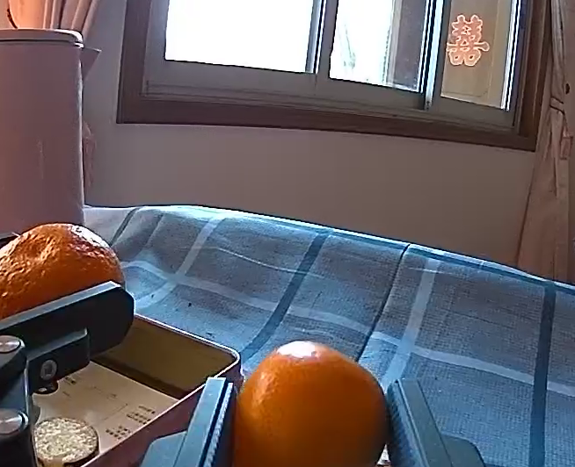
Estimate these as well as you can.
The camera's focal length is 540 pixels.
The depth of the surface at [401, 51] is 5.9 feet.
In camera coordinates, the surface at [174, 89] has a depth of 4.2 feet.
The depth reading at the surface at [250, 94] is 4.6 feet.
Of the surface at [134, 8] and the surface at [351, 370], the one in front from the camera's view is the surface at [351, 370].
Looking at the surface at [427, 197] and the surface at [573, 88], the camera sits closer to the surface at [427, 197].
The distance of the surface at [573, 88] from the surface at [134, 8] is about 6.6 feet.
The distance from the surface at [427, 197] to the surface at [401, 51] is 1.7 feet.
